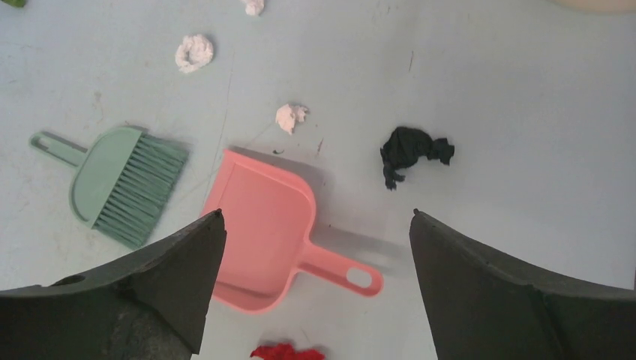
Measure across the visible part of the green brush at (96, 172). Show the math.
Actual span ≈ 11.0 cm
Endpoints: (76, 216), (118, 128)
Apparent span = √((118 − 76)² + (216 − 128)²) = 98 px
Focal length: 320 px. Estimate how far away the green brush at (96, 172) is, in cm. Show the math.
Depth = focal length × actual span / apparent span = 320 × 11.0 / 98 = 35.9 cm
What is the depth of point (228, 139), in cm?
36.2
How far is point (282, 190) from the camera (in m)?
0.34
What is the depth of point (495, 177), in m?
0.32
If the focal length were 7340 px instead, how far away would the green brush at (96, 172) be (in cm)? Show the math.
Depth = focal length × actual span / apparent span = 7340 × 11.0 / 98 = 823.9 cm
